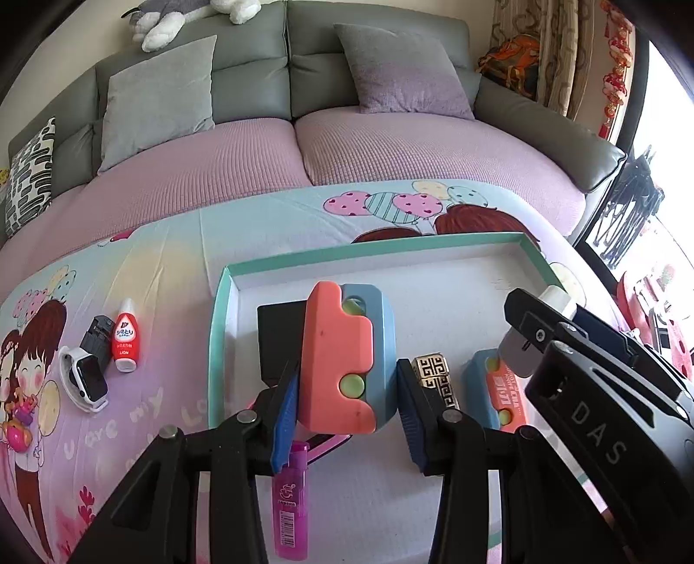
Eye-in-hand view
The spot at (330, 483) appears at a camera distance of 133 mm.
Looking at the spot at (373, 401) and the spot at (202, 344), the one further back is the spot at (202, 344).
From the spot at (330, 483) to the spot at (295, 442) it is 41 mm.
